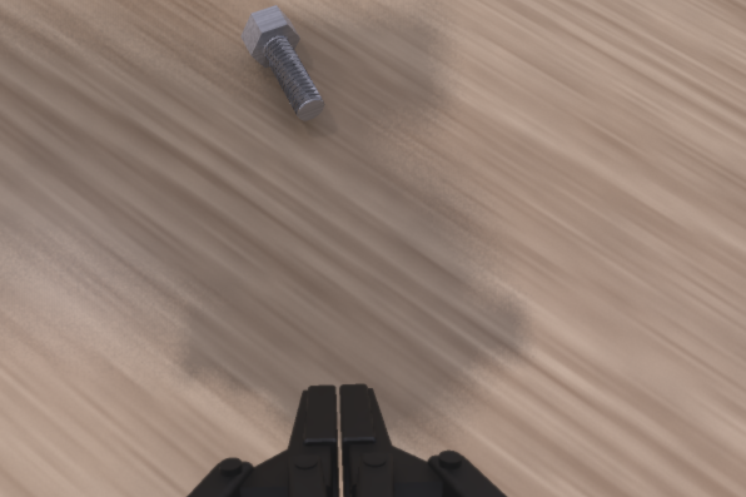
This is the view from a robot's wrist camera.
Q1. In this image, how far are the gripper's fingertips from the spot at pixel (218, 297) (inches)? Digits only.
A1. 2.7

Q2. how far sideways is the bolt from the tool tip
Use inches. Digits only. Count right as positive.
A2. -0.9

Q3. Looking down the gripper's axis, how far ahead of the tips is the bolt (inches)? Digits only.
A3. 3.7

Q4. What's the approach-axis offset to the spot at pixel (712, 262) from the fingertips (inches)? Digits only.
A4. 2.6

Q5. What translation, sideways and vertical only, points the jaws at the spot at pixel (712, 262) (inches)? Digits only. Use signs: + is right and down.
A5. 5.6, -1.2

Q6. How should the TCP move vertically in its camera image, up or down, to point straight at the bolt?
A6. up

